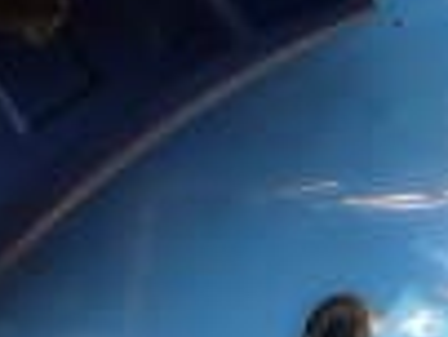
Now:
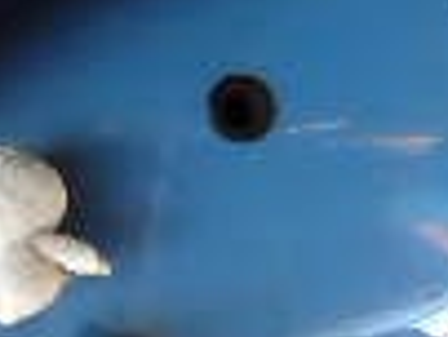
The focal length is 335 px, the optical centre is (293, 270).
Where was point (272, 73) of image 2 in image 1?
[367, 290]
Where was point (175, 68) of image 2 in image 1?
[265, 303]
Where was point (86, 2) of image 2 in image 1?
[134, 205]
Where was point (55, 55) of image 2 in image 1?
[96, 299]
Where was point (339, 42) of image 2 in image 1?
[428, 225]
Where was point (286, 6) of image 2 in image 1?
[383, 191]
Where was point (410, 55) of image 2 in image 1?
out of view
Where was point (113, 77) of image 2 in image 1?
[186, 327]
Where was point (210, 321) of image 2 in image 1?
out of view
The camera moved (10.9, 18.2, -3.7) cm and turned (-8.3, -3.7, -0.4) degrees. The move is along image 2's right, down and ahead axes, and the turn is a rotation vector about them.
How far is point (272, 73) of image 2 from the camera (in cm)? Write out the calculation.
Same point in image 1: (367, 290)
Lens distortion: too large to triangulate
Depth by eye ≈ 32.8 cm
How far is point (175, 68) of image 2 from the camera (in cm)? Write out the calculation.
Same point in image 1: (265, 303)
Lens distortion: too large to triangulate
Depth by eye ≈ 28.1 cm
